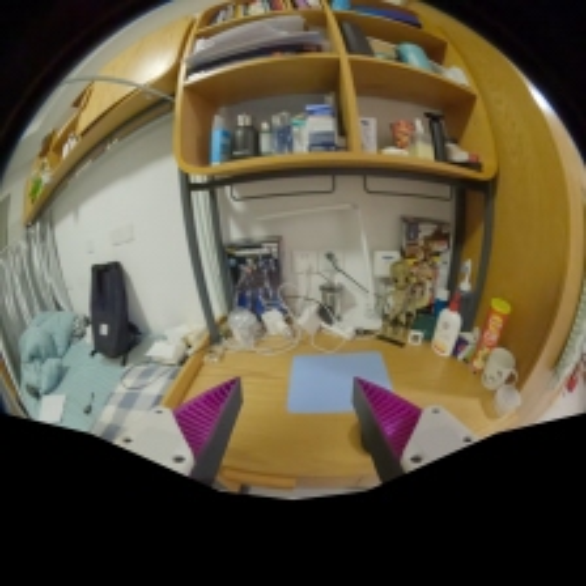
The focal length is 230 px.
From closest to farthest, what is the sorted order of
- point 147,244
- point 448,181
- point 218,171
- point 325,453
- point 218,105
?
point 325,453, point 218,171, point 448,181, point 218,105, point 147,244

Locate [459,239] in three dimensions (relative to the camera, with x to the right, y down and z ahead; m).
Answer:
(0.604, -0.193, 0.655)

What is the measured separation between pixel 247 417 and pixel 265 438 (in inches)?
3.05

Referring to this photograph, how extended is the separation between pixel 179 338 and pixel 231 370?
37.1 centimetres

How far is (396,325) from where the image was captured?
0.717 metres

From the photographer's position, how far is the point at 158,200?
2.579ft

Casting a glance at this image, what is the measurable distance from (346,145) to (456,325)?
1.846ft

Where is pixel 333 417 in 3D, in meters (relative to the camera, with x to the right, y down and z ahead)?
(0.092, 0.286, 0.463)

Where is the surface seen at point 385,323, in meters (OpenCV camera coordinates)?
(0.317, 0.106, 0.738)

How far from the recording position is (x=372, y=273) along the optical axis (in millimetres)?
793

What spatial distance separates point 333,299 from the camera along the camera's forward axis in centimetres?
75.9

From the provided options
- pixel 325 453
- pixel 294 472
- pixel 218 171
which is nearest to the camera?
pixel 294 472

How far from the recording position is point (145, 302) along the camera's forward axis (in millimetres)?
1020

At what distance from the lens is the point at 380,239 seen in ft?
2.463

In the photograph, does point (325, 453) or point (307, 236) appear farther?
point (307, 236)

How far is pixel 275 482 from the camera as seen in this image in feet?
1.089

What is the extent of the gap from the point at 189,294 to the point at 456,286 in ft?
3.724

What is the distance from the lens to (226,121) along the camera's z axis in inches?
23.60

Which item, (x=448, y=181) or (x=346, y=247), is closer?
(x=448, y=181)

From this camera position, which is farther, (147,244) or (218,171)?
(147,244)

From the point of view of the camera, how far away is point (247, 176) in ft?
1.934

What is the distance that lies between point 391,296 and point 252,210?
0.578 m

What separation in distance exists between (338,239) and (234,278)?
0.393 m
